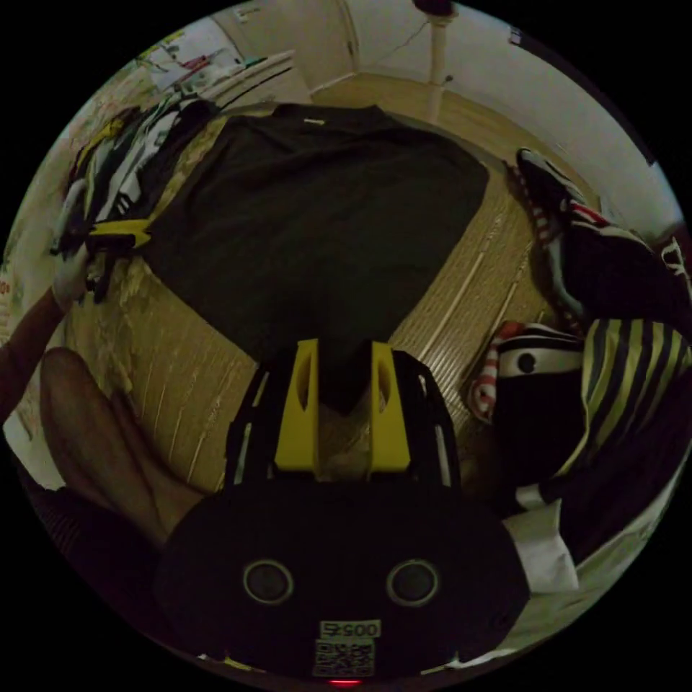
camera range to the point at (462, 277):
17.6 cm.
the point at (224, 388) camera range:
21.6 cm.
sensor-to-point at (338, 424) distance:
19.3 cm.
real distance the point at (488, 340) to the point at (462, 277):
6.8 cm.
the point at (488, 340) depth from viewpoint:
17.5 cm.
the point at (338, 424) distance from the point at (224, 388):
14.5 cm.
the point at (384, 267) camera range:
18.6 cm.
